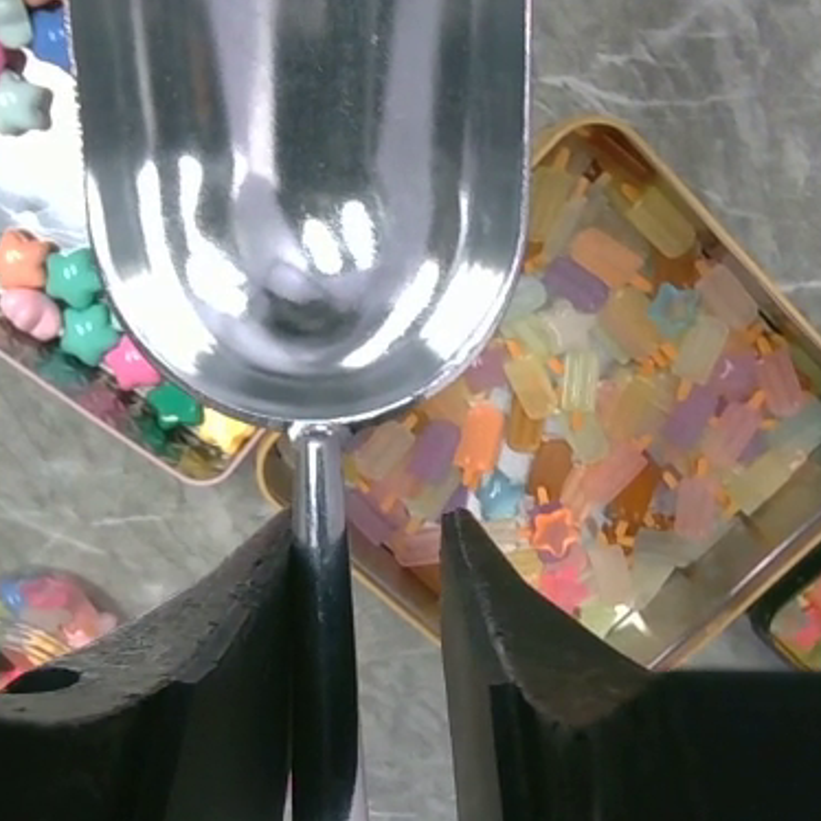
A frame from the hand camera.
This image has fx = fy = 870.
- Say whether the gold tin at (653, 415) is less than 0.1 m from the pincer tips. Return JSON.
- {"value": false}
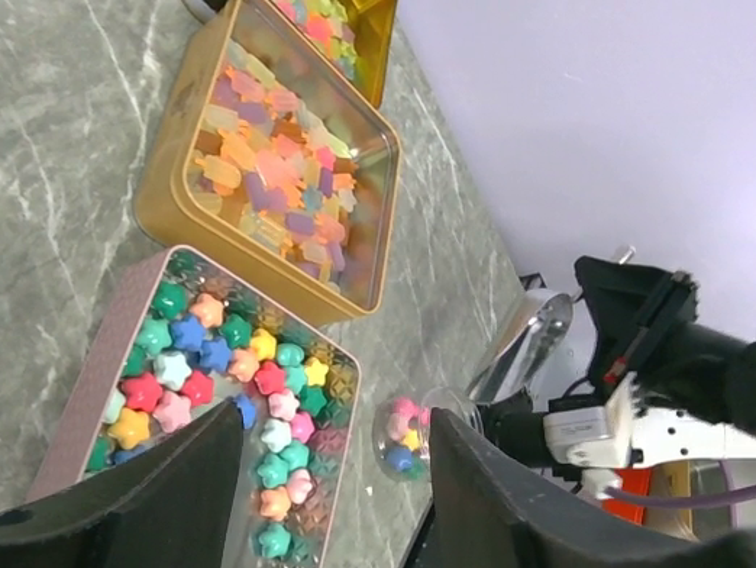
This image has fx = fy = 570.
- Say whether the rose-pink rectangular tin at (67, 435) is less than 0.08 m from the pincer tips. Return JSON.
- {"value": false}
